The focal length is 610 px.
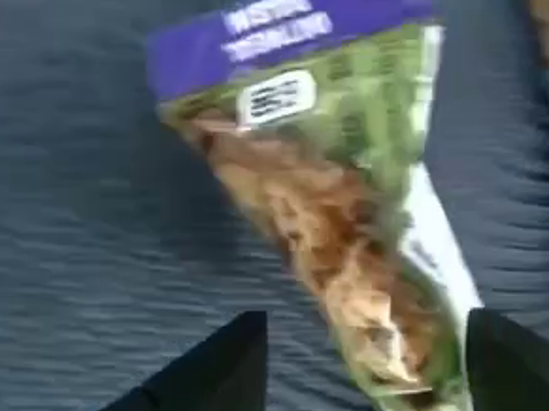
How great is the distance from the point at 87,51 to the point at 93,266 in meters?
0.037

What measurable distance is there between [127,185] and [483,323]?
0.210 ft

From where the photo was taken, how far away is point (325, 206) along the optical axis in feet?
0.289

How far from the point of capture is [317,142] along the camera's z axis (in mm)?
85

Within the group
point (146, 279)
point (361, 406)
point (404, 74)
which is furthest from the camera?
point (361, 406)

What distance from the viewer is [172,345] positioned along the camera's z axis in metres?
0.119

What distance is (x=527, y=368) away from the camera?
0.078 metres

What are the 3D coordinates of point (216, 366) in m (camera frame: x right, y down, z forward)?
(-0.008, 0.021, 0.081)

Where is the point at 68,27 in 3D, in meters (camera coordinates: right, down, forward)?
(-0.031, -0.027, 0.097)

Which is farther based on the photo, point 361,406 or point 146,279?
point 361,406

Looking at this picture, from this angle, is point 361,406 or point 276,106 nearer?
point 276,106

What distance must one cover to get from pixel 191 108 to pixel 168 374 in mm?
37

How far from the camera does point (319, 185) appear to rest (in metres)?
0.087

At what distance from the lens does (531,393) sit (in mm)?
77

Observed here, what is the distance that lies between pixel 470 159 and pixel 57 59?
0.081m

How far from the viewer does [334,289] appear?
9.3 cm

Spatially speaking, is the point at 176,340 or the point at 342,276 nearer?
the point at 342,276

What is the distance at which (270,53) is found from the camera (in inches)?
3.33

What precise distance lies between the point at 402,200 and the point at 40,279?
0.064 m

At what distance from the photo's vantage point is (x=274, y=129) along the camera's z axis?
85 mm

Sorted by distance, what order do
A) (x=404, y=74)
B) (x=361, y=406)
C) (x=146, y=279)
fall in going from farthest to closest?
(x=361, y=406) → (x=146, y=279) → (x=404, y=74)

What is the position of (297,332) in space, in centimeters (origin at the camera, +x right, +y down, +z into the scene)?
(0.5, 2.7, 12.6)
